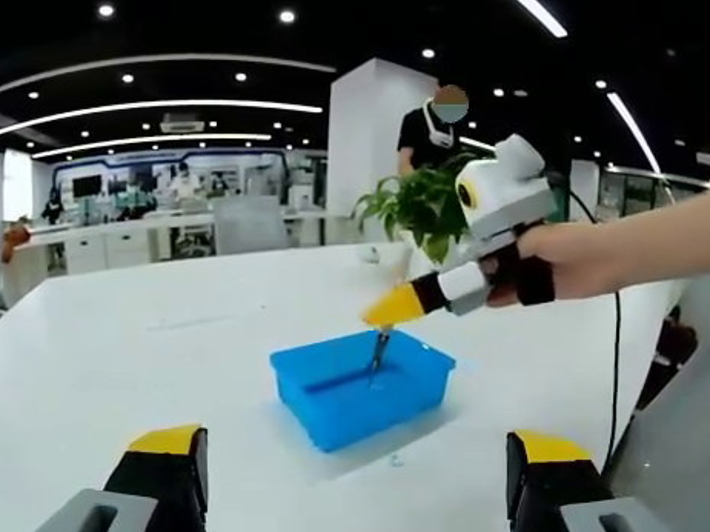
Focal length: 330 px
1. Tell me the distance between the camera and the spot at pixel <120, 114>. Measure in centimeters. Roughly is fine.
It's about 385 centimetres away.
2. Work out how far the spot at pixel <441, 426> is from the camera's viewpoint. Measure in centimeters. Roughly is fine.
That's 29 centimetres.
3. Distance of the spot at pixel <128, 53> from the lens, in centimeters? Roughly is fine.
The depth is 234 centimetres.
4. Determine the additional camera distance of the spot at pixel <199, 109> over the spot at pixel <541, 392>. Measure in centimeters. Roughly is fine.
Estimated 401 centimetres.
